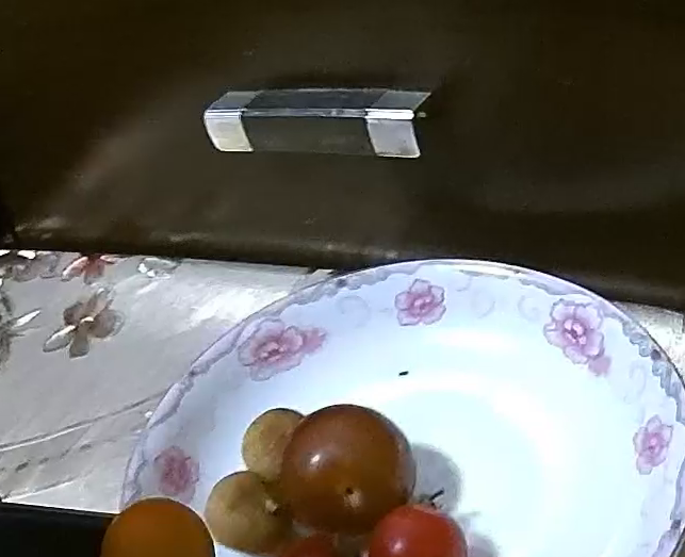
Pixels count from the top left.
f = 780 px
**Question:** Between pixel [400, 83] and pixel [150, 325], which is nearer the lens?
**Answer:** From the camera's viewpoint, the closer of pixel [150, 325] and pixel [400, 83] is pixel [400, 83].

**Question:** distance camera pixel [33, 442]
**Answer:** From the lens, pixel [33, 442] is about 324 millimeters away.

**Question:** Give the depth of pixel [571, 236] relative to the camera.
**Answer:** The range from the camera to pixel [571, 236] is 292 millimeters.

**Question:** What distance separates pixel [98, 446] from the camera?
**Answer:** From where the picture was taken, pixel [98, 446] is about 313 millimeters away.

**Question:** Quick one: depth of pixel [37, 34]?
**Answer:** The estimated depth of pixel [37, 34] from the camera is 348 millimeters.

